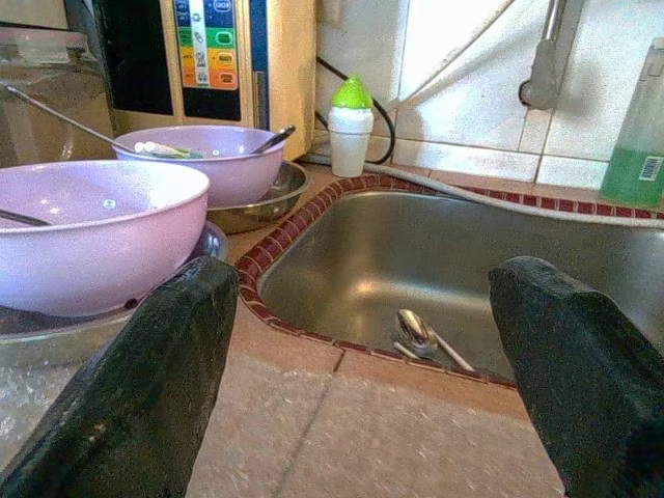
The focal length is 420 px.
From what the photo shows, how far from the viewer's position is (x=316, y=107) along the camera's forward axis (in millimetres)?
585

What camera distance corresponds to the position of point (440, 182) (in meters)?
0.526

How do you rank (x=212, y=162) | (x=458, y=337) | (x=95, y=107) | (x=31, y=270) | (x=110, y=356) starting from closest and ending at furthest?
(x=110, y=356) < (x=31, y=270) < (x=212, y=162) < (x=95, y=107) < (x=458, y=337)

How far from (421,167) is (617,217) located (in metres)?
0.238

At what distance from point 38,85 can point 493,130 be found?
1.637ft

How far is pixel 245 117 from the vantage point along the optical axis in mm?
450

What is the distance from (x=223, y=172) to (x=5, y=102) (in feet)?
0.715

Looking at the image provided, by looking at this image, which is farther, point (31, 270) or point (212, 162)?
point (212, 162)

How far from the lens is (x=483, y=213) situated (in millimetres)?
485

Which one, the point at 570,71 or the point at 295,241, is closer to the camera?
the point at 295,241

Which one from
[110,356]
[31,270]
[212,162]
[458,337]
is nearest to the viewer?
[110,356]

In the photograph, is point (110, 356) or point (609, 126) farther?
point (609, 126)

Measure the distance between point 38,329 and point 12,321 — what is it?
12 mm

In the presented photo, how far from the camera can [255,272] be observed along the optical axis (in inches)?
11.81

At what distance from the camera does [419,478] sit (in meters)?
0.151

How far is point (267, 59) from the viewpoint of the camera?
42.1cm

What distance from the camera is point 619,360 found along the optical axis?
6.2cm

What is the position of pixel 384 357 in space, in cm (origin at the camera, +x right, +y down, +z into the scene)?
(2.7, 5.8, 21.3)

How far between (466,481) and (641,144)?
0.460m

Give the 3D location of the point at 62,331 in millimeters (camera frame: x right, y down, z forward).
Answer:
(-116, 38, 178)

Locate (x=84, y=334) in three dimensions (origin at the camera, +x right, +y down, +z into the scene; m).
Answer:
(-0.110, 0.040, 0.183)

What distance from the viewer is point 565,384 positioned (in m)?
0.073

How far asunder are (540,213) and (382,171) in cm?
18.9
